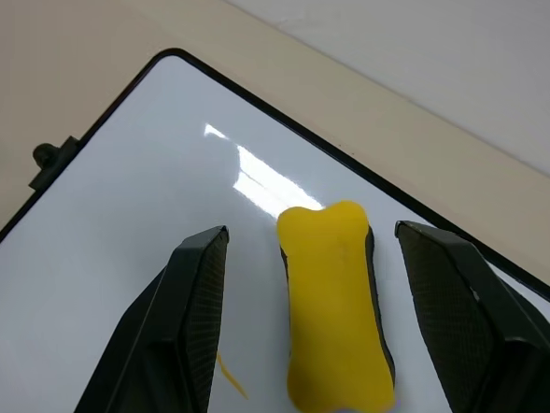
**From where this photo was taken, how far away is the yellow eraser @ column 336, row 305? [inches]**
5.2 inches

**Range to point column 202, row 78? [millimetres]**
192 millimetres

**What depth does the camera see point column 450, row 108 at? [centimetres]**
17.7 centimetres

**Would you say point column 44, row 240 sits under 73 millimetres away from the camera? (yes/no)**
no

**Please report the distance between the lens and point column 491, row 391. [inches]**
2.5 inches

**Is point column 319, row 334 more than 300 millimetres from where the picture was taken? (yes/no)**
no

